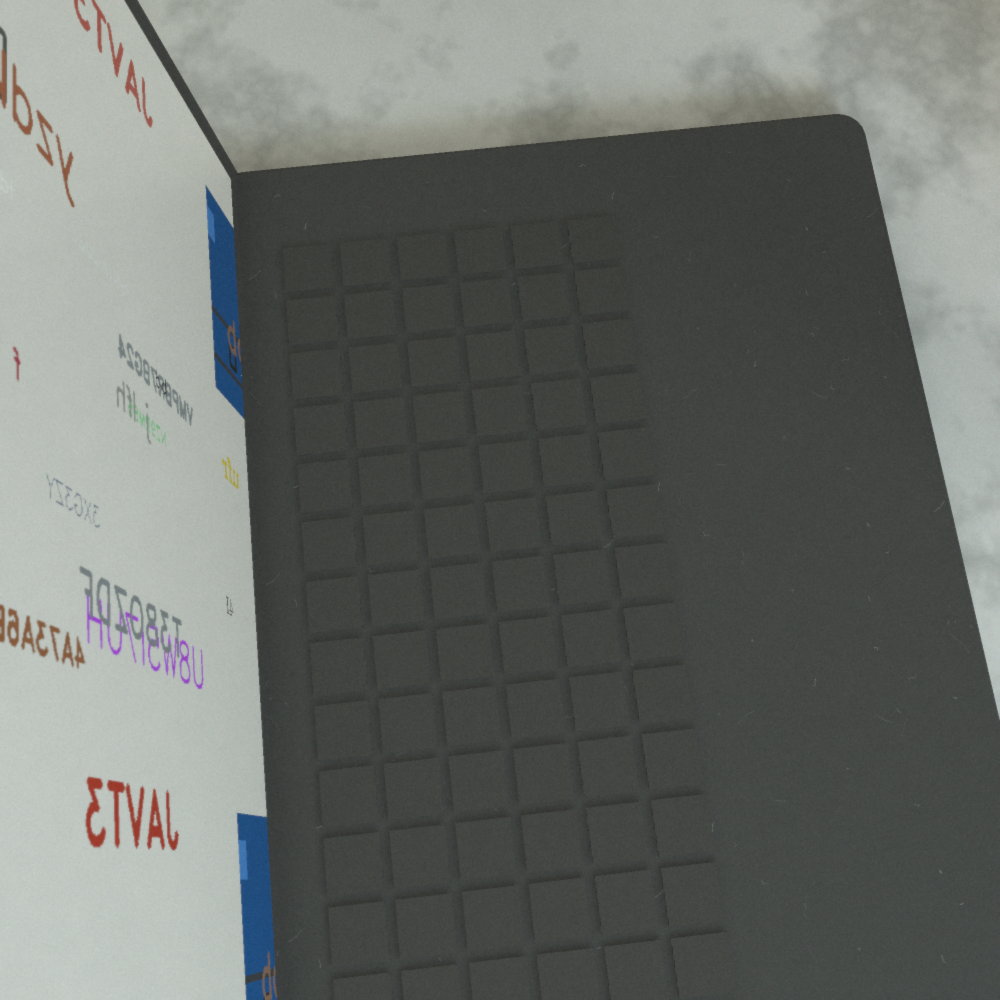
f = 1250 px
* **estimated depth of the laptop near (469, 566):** 15.1 inches
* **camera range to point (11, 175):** 9.6 inches
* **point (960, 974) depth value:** 13.7 inches
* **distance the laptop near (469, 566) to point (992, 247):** 8.4 inches
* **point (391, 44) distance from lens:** 17.9 inches
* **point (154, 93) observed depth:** 13.5 inches
